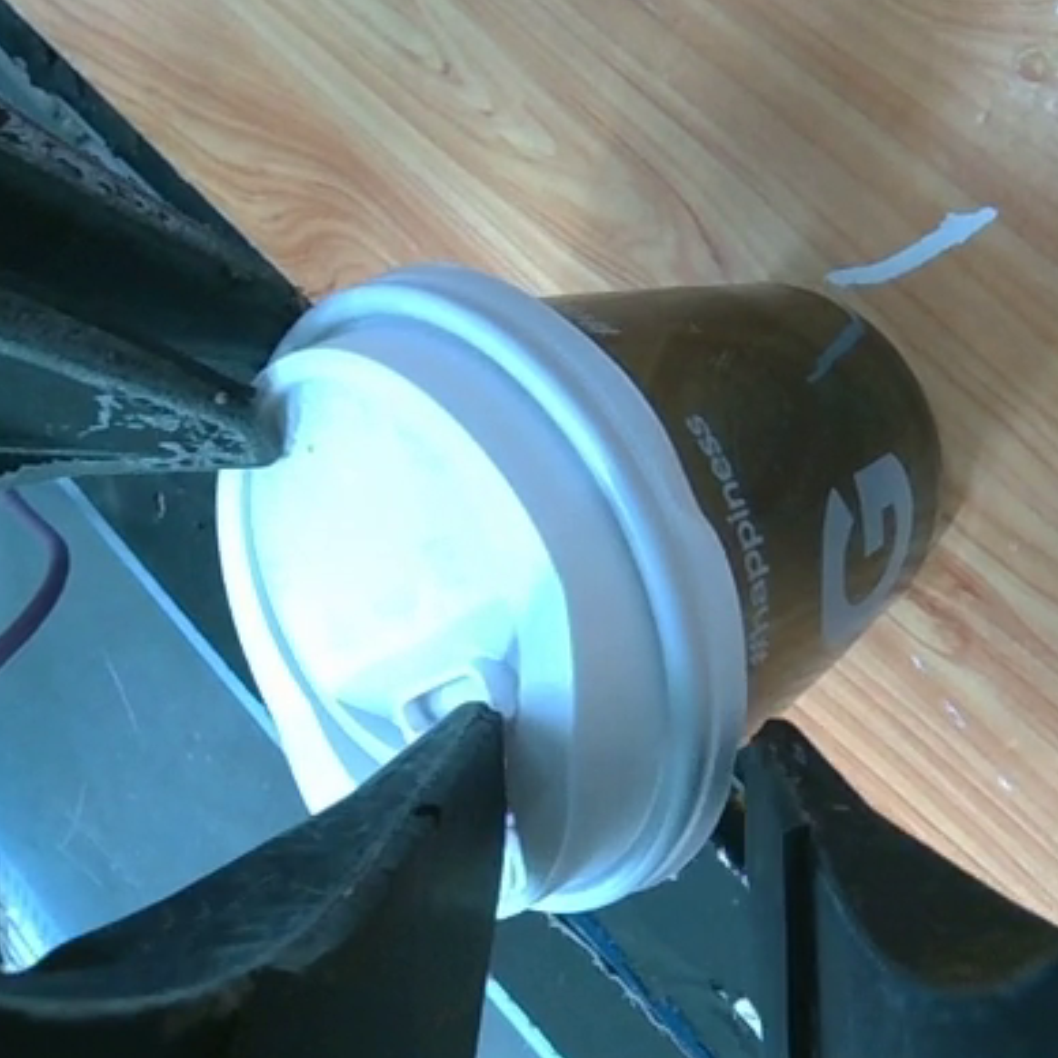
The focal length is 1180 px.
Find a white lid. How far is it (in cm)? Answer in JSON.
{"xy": [467, 541], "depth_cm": 13.3}
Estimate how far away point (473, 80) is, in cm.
24.9
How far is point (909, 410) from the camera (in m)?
0.199
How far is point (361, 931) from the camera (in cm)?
8.7
